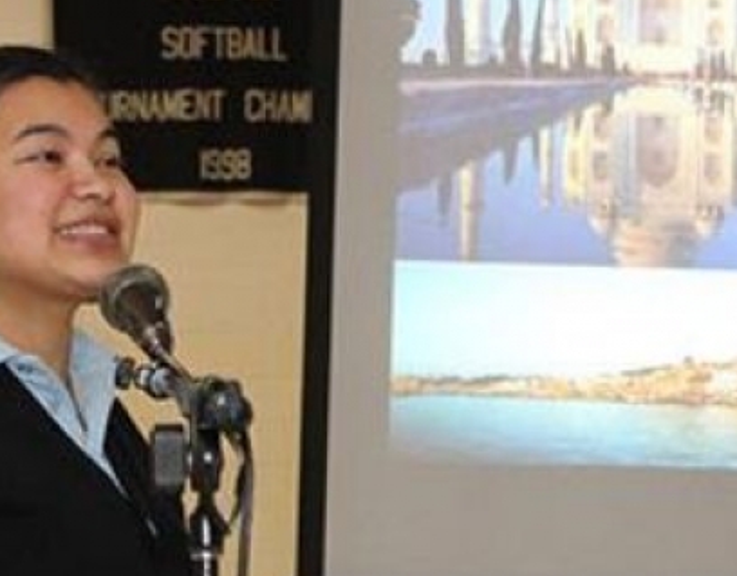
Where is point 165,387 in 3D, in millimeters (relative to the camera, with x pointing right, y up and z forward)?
(-141, -69, 1672)

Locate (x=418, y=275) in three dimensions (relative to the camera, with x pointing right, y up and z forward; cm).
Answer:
(7, 2, 357)

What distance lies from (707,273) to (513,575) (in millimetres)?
534

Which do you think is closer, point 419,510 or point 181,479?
point 181,479

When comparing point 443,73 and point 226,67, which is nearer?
point 443,73

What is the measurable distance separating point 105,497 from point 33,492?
0.06m

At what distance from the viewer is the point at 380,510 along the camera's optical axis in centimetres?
355

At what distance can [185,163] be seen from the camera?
591 cm

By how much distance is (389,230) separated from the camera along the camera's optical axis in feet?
11.7

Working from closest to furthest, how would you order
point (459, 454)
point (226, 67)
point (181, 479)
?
point (181, 479) < point (459, 454) < point (226, 67)

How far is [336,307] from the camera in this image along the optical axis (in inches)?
140

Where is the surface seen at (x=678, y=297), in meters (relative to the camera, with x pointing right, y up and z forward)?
(0.46, -0.01, 3.58)

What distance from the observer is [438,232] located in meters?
3.59

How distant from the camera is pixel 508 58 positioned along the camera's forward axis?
11.9 feet

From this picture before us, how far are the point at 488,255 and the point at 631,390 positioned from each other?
0.29 metres

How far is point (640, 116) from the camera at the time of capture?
11.9 feet

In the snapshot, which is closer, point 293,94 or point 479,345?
point 479,345

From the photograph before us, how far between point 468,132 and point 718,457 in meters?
0.61

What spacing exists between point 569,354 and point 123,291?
6.09 feet

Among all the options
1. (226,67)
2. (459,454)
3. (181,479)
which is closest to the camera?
(181,479)

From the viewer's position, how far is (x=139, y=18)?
5.85 m

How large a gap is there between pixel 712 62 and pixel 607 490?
667mm

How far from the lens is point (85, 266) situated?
72.0 inches
